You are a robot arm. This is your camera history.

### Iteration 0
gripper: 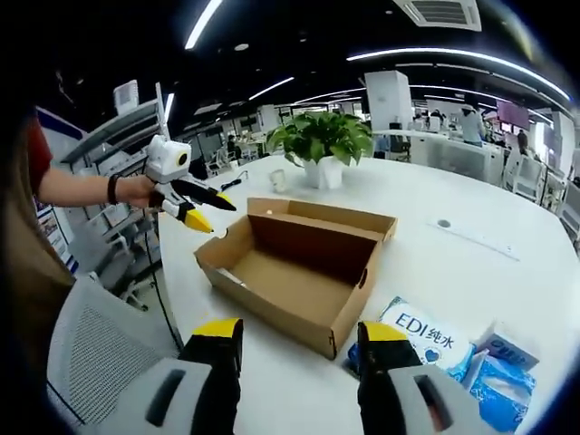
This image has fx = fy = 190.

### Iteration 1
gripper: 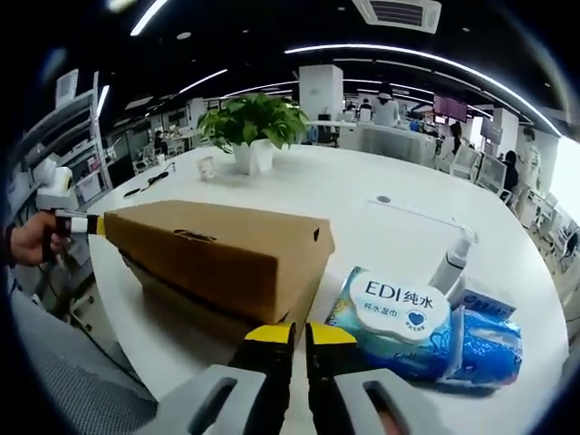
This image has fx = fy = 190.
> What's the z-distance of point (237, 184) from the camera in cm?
around 59.4 centimetres
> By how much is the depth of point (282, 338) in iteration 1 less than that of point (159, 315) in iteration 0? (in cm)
114.5 centimetres
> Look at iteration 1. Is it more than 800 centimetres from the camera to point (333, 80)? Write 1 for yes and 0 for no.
0
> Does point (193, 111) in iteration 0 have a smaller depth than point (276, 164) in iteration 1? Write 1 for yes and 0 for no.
0
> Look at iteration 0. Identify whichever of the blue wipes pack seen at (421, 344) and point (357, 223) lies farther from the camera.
point (357, 223)
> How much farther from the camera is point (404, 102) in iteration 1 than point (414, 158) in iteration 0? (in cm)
174.5 centimetres
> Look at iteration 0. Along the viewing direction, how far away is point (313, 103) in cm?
around 524.5 centimetres
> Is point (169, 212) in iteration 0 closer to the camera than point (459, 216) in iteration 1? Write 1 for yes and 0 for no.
1
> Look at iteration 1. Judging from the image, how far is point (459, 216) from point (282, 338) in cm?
around 58.9 centimetres
